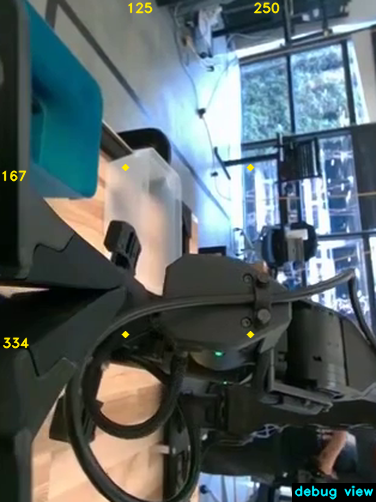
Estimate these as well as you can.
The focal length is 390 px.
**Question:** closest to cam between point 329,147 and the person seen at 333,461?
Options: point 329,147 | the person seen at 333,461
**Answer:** the person seen at 333,461

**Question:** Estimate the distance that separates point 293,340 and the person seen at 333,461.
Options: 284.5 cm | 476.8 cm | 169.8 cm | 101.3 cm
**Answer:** 169.8 cm

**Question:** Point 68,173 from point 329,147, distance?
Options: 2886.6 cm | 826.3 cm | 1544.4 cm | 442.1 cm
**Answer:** 442.1 cm

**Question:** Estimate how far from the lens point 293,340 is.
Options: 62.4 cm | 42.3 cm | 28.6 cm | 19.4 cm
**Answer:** 28.6 cm

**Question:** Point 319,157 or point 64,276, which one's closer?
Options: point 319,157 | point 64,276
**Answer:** point 64,276

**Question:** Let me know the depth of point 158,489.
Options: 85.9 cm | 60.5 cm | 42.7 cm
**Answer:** 60.5 cm

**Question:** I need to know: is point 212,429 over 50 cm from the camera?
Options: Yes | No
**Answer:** Yes

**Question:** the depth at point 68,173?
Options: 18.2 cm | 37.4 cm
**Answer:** 37.4 cm

